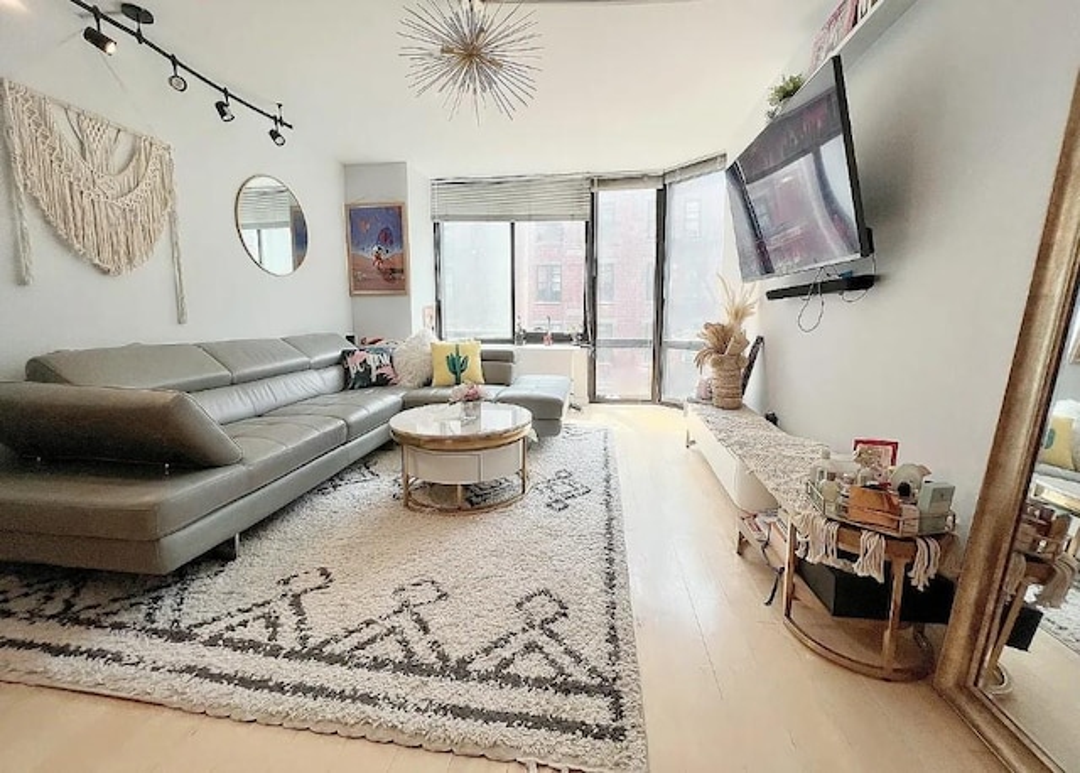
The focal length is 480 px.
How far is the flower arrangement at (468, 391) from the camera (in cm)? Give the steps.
Endpoints: (450, 395), (484, 392)
True size ≈ 20.7 cm
Apparent size = √((484 − 450)² + (395 − 392)²) = 34 px
Distance = focal length × true size ÷ apparent size = 480 × 20.7 ÷ 34 = 292.2 cm
